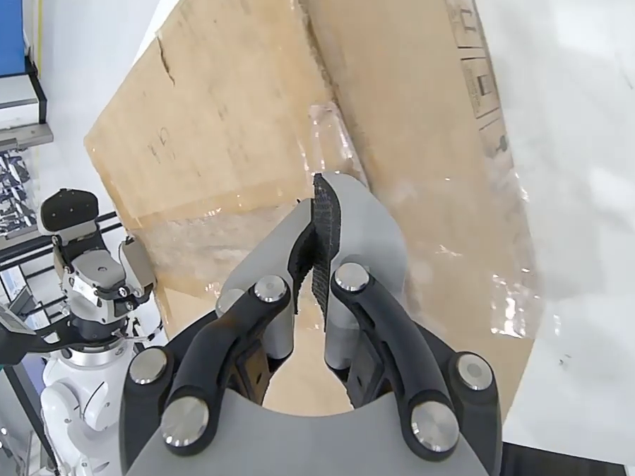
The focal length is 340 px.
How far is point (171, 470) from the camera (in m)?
0.056
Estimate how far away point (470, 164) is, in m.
0.177
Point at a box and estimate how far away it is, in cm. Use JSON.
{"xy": [323, 41], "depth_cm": 11.6}
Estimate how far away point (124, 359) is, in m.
0.386
